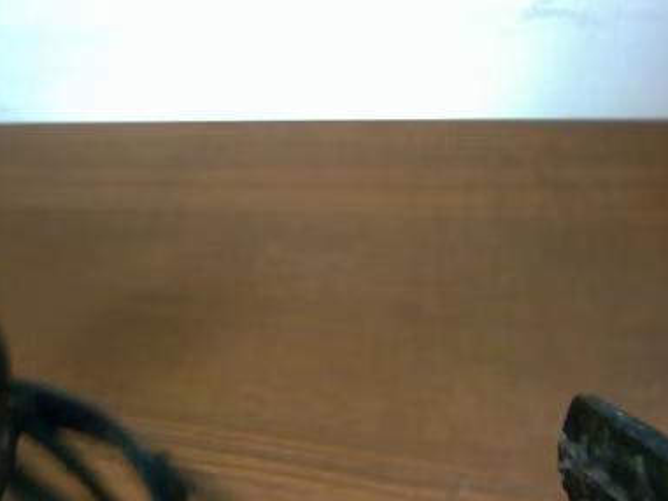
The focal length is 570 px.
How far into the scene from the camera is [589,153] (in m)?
0.622

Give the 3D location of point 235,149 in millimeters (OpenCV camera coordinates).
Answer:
(-117, -120, 663)

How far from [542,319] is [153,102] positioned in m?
0.501

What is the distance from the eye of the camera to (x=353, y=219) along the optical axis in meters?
0.587

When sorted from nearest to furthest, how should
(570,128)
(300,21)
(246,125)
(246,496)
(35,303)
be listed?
(246,496), (35,303), (300,21), (570,128), (246,125)

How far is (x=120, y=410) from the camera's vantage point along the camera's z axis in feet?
1.554

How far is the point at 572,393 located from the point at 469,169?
0.256 m

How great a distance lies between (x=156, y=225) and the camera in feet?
1.969

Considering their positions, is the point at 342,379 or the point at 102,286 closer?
the point at 342,379

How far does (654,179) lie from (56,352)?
606 millimetres

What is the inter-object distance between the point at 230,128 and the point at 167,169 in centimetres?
9.4

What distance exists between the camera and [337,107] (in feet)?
2.196

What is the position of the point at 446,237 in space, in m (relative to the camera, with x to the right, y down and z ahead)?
(0.108, -0.014, 0.567)

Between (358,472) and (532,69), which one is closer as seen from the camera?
(358,472)

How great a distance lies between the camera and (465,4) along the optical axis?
0.559m

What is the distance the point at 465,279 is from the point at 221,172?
11.55 inches

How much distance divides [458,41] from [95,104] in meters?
0.444

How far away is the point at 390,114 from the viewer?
67.0 cm

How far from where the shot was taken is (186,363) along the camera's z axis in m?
0.498

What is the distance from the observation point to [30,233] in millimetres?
603

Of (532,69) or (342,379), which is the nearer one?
(342,379)

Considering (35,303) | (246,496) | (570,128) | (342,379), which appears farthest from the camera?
(570,128)

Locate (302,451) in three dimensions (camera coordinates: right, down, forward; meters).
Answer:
(-0.025, 0.155, 0.446)
